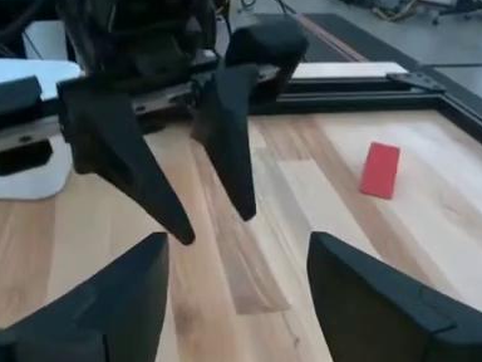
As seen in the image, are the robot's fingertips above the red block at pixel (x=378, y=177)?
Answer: No.
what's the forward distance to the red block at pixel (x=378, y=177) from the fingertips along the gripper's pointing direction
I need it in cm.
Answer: The red block at pixel (x=378, y=177) is 28.9 centimetres ahead.
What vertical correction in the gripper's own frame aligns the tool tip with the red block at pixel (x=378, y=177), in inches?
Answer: The up/down move of the end effector in its own frame that lines it up with the red block at pixel (x=378, y=177) is 3.3 inches down.
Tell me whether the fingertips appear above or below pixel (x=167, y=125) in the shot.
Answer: In the shot, the fingertips are below pixel (x=167, y=125).
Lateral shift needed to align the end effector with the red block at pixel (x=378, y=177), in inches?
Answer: Roughly 6.6 inches to the right.
